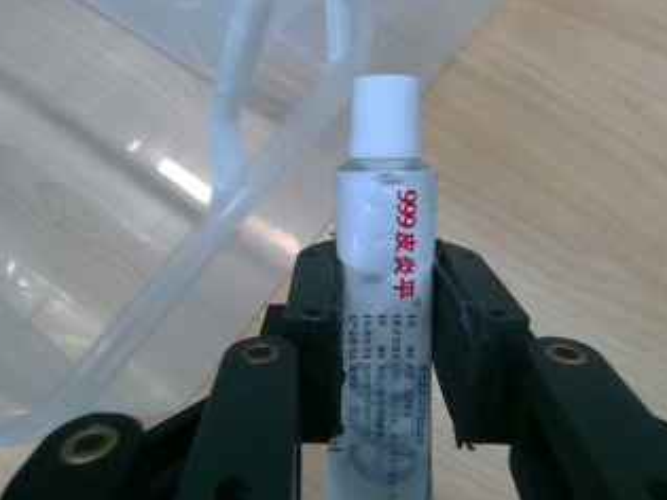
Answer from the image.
For point (111,382) and point (289,373), whose distance to the camera is larger?

point (111,382)

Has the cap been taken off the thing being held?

No, the white cap is still on.

Find the depth of the point located at (384,259). In mm, please. Number only.

89

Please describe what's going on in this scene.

Two black gripper jaws are holding a whitish tube with a ribbed white cap and red and dark printing. Behind it is a light wood-grain surface, and a clear plastic container with a translucent rim takes up much of the left side.

Does point (600,312) lie beyond 100 millimetres of the camera? Write 1 for yes and 0 for no.

1

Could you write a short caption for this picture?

A black gripper holds a small capped tube above a wooden surface beside a clear plastic container.

How far does the camera sit from point (83,113) (mm)? Number only.

269

